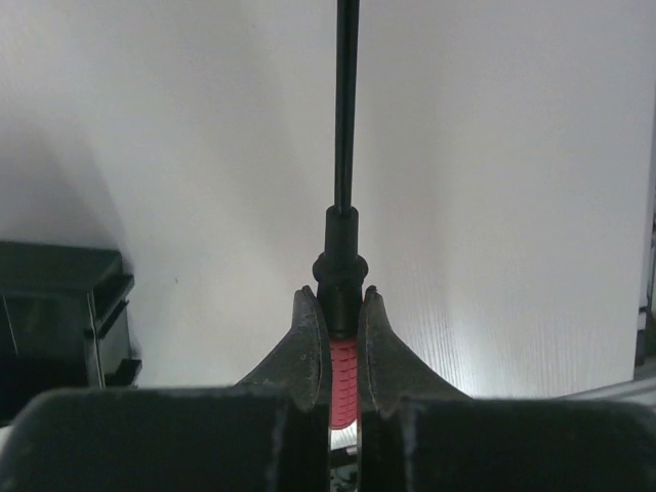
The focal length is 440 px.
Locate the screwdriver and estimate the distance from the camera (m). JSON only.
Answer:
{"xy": [346, 123], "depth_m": 0.122}

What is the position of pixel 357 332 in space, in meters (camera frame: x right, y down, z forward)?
(0.007, 0.020, 0.102)

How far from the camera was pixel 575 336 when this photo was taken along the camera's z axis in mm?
439

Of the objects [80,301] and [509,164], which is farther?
[509,164]

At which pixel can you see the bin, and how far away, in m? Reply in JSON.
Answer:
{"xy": [15, 328], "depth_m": 0.397}

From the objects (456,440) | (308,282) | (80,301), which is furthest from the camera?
(308,282)

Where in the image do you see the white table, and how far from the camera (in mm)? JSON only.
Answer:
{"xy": [527, 205], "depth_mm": 371}

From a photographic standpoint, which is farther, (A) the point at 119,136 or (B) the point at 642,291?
(B) the point at 642,291

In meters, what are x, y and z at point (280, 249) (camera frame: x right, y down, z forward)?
(-0.040, 0.003, 0.381)

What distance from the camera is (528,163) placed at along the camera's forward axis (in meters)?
0.353

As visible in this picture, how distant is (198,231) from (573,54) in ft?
1.053

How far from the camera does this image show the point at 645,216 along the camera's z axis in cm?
38.3

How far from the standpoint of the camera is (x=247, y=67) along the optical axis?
0.314m

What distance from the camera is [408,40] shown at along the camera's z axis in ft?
1.015

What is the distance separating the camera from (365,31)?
30.5cm

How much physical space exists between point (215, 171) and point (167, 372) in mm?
212

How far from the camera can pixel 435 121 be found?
1.099ft

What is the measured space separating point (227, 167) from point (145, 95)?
75 millimetres

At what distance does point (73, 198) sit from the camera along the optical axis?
0.353 meters

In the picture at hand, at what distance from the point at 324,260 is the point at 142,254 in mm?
291
